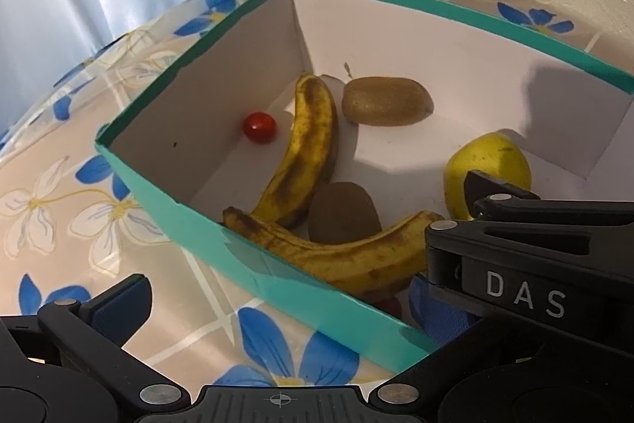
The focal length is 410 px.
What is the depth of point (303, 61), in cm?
37.2
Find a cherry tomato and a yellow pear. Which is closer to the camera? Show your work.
Cherry tomato: pixel (261, 129), depth ≈ 32.5 cm
Yellow pear: pixel (491, 153), depth ≈ 22.6 cm
Depths: 22.6 < 32.5
Closer to the camera: yellow pear
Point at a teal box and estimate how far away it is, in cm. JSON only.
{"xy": [578, 116], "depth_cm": 22.9}
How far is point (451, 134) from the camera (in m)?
0.311
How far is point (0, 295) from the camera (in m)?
0.296
